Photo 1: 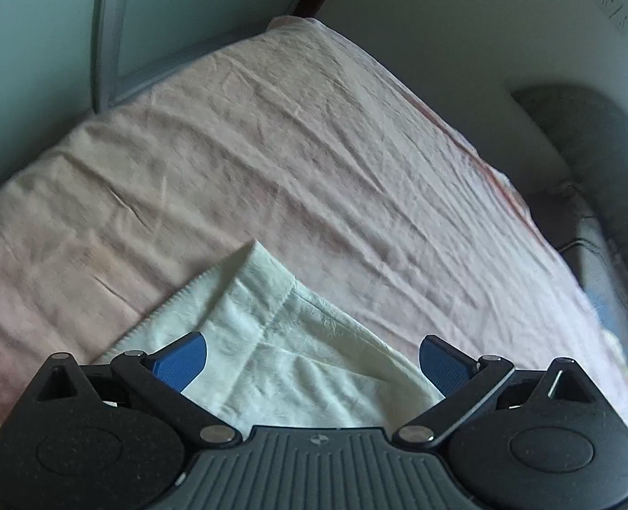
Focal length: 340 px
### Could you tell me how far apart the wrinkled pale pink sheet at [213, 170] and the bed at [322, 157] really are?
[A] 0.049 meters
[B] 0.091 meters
B

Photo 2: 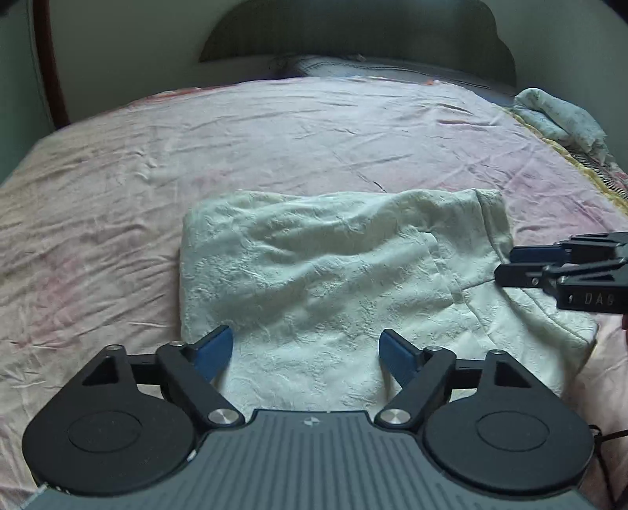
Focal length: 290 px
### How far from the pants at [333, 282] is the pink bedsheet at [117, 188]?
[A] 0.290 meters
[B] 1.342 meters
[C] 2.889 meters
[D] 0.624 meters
A

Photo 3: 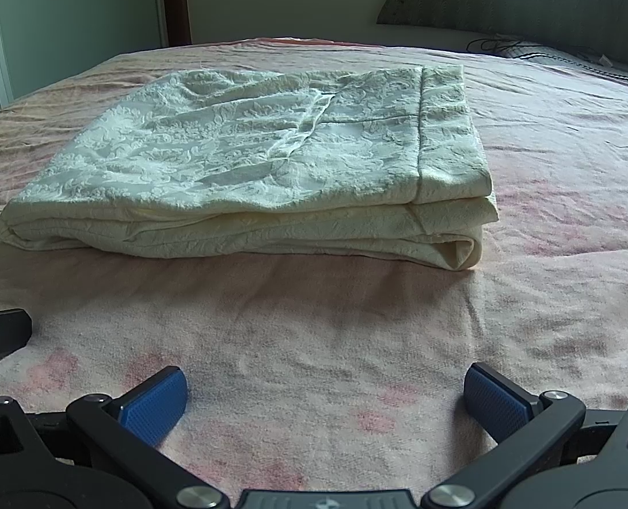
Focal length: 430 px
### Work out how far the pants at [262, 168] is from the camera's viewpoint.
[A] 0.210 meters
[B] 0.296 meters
A

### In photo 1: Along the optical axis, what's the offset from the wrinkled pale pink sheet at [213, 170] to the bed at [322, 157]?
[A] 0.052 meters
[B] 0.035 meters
A

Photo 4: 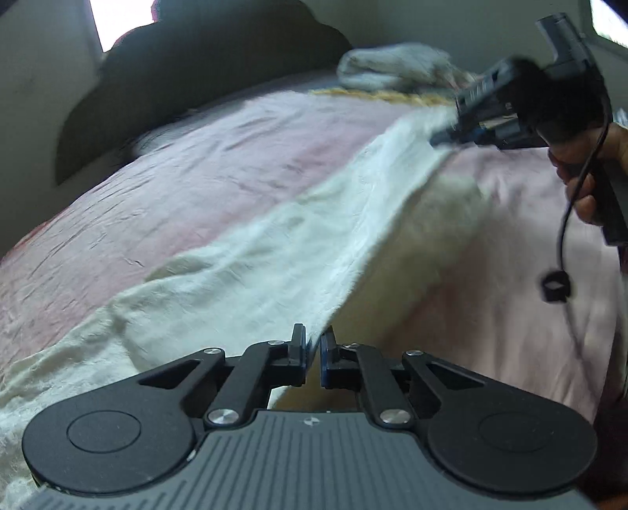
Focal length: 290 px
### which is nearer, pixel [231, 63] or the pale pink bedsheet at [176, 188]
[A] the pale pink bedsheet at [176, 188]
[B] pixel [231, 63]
A

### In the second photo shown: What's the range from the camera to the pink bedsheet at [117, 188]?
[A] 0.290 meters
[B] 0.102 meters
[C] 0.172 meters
A

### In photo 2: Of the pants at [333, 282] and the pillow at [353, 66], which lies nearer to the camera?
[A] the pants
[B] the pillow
A

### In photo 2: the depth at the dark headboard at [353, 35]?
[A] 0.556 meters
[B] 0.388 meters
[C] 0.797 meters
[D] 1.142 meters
D

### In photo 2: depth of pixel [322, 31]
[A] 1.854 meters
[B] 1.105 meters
B

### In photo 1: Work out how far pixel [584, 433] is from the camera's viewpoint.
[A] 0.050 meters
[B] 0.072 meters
A

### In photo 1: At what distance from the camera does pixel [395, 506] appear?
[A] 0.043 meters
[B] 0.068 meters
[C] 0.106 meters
A

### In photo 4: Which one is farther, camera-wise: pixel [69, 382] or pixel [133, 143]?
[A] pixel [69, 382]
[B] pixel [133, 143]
B

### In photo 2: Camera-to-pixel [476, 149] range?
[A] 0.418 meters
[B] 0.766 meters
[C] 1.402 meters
A

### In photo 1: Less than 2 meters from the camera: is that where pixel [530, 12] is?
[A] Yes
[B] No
A

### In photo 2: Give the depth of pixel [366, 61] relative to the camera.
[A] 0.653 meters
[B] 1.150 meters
B

